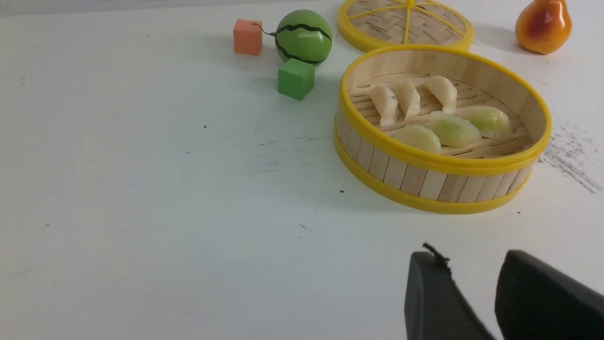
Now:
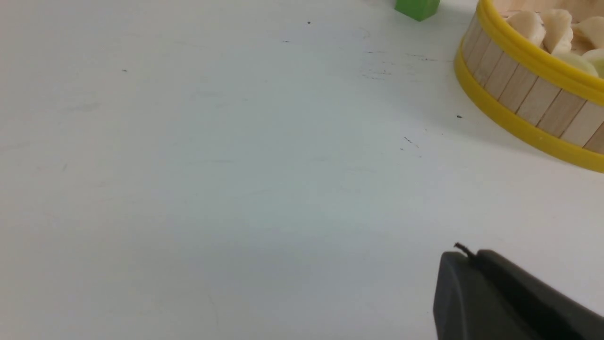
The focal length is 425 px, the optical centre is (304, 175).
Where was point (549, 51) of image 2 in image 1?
[403, 118]
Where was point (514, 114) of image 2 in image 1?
[382, 182]
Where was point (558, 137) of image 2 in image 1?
[417, 196]
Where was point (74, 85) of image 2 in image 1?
[6, 252]
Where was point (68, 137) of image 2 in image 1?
[13, 308]
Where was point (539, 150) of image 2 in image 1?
[407, 206]
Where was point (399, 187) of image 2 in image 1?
[300, 275]
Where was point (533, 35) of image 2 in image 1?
[387, 107]
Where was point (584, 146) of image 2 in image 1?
[437, 199]
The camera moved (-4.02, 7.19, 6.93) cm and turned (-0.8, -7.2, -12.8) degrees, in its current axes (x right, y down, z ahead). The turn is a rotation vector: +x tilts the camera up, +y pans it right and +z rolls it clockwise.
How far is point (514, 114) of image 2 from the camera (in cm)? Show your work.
In image 1: (382, 182)
Lens distortion: small
Corrected for the turn = (382, 182) rotated by (0.8, 7.2, 12.8) degrees = (435, 200)
Disparity in y = 200 - 114 = 86 px
Pixels from centre = 200 - 175 = 25 px
Depth = (focal length * move down - pixels from centre * move ahead) / disparity = (425 * 7.19 - 25 * 6.93) / 86 = (3055.75 - 173.25) / 86 = 2882.5 / 86 = 33.5 cm
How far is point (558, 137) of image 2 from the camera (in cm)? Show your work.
In image 1: (417, 196)
Lens distortion: small
Corrected for the turn = (417, 196) rotated by (0.8, 7.2, 12.8) degrees = (469, 222)
Disparity in x = 469 - 558 = -89 px
Pixels from centre = 469 - 304 = 165 px
Depth = (focal length * move right - pixels from centre * move ahead) / disparity = (425 * (-4.02) - 165 * 6.93) / (-89) = (-1708.5 - 1143.45) / (-89) = -2851.95 / (-89) = 32.0 cm
